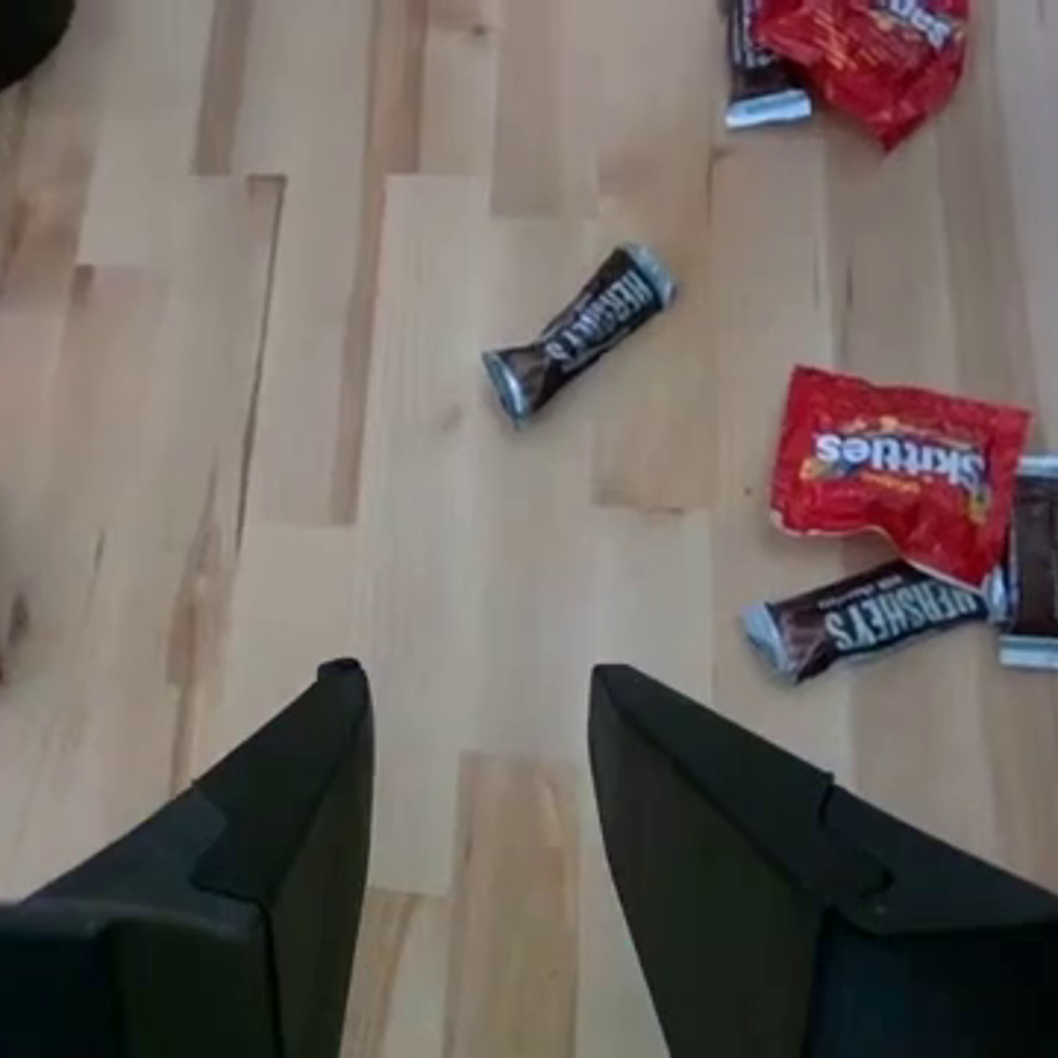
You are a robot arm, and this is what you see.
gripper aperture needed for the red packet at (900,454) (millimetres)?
80
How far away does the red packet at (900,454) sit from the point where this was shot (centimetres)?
33.2
